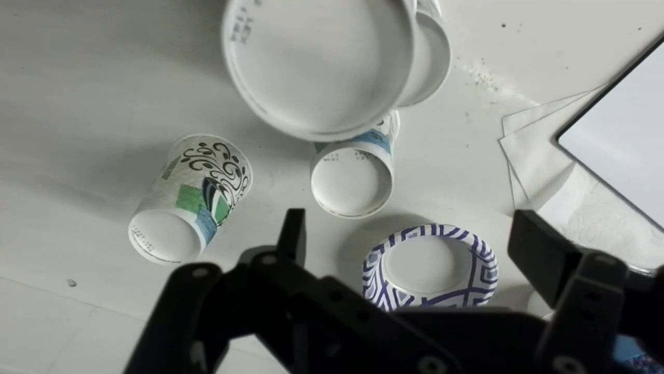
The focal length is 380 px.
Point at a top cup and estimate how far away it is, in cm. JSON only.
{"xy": [319, 53], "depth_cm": 12.4}
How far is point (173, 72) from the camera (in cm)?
34.6
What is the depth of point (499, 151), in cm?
37.6
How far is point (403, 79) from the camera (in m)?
0.12
